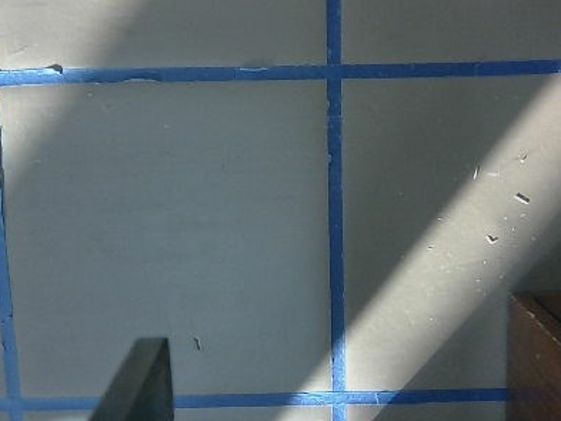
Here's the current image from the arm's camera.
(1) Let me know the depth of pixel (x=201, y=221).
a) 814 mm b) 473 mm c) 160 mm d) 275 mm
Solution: b
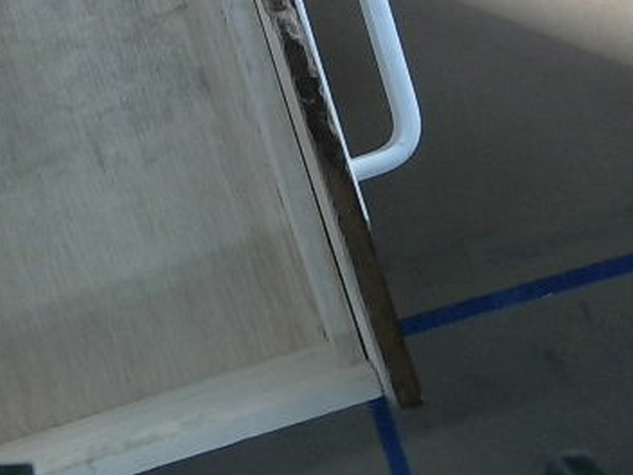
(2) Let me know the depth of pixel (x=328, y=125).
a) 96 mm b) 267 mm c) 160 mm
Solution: b
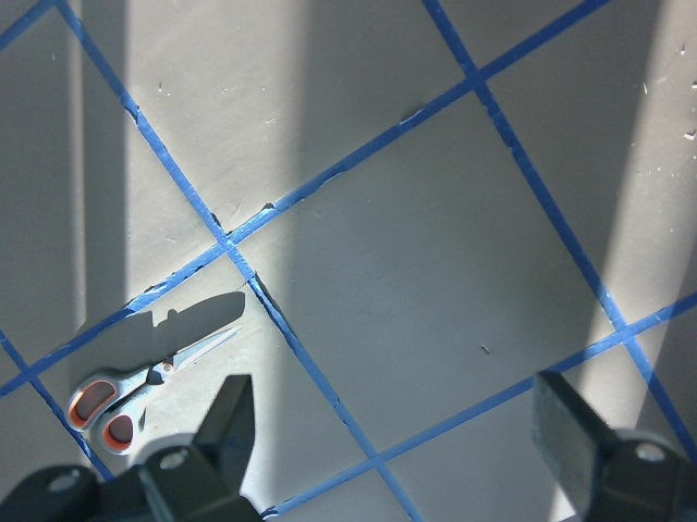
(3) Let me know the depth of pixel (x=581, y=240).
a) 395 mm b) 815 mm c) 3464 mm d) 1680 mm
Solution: a
